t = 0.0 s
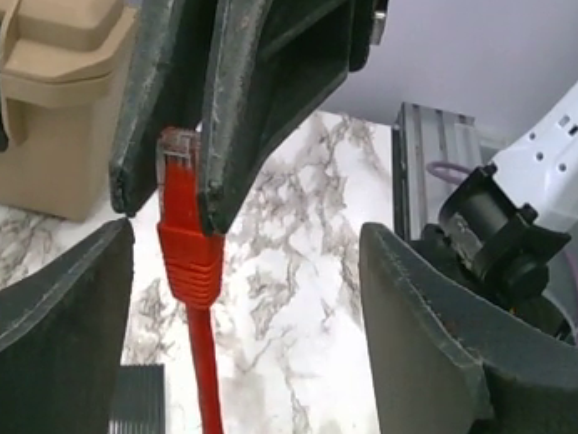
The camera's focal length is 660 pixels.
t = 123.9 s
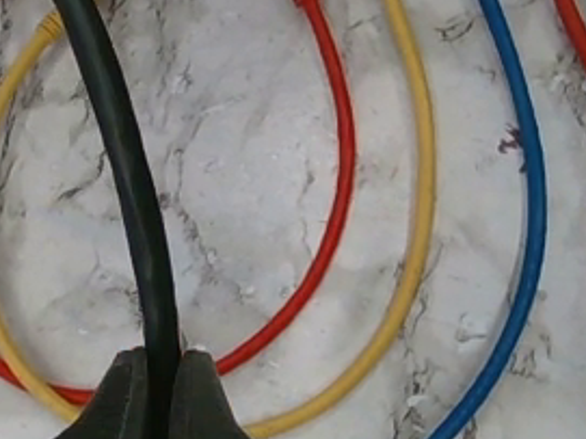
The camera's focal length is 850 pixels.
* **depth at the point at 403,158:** 12.1 inches
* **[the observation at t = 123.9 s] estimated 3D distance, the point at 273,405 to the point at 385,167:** 3.7 inches
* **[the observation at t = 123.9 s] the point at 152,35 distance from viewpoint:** 12.9 inches
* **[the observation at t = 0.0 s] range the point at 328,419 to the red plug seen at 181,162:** 16.1 inches
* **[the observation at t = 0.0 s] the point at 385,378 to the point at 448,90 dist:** 28.4 inches
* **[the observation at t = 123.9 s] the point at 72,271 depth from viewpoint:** 12.2 inches
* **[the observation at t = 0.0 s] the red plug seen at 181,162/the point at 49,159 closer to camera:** The red plug seen at 181,162
